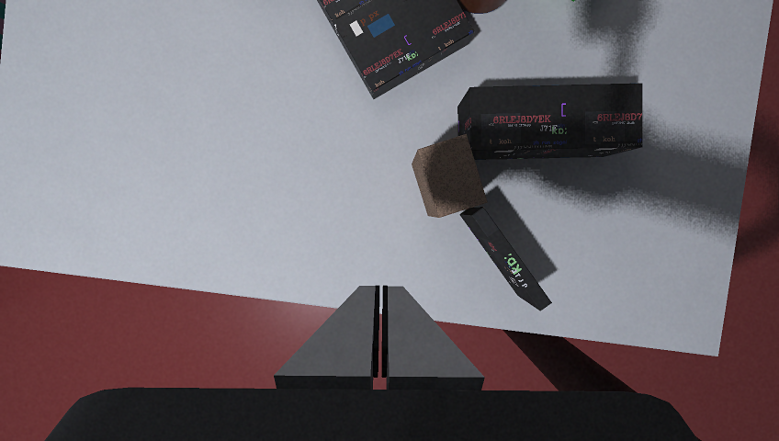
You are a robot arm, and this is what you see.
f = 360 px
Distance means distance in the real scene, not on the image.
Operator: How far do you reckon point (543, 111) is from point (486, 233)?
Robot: 125mm
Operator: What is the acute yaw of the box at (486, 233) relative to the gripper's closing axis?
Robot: 53°
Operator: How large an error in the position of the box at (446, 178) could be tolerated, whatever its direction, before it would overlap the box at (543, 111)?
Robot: 8mm
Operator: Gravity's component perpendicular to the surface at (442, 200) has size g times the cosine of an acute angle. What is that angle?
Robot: 0°
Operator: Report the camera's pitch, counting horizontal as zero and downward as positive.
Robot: 88°
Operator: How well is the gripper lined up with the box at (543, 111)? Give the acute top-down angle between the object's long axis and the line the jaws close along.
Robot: 2°
